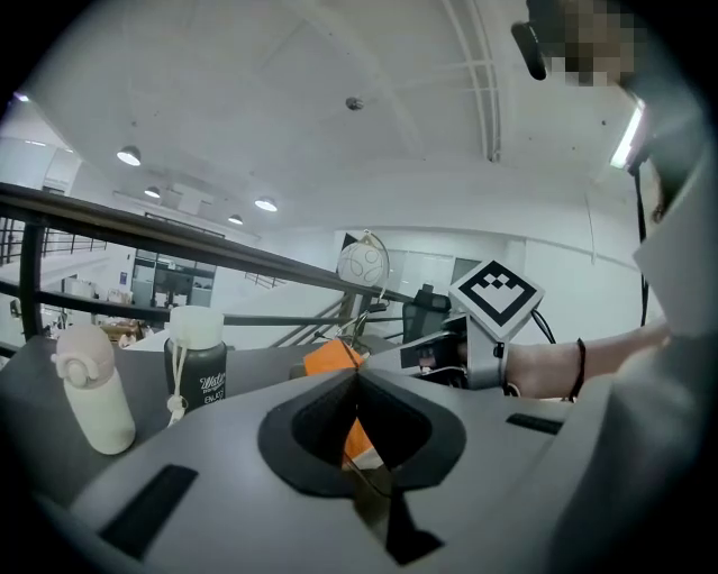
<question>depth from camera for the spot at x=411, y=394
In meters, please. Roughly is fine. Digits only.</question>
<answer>0.07</answer>
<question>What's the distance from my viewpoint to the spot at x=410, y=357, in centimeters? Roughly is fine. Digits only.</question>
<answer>14</answer>
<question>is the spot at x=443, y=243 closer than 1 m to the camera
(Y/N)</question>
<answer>N</answer>
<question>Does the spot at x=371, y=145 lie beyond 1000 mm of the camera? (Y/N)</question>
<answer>Y</answer>
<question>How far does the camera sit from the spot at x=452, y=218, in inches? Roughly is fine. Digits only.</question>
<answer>72</answer>
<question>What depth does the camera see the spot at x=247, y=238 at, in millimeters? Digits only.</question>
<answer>4595</answer>
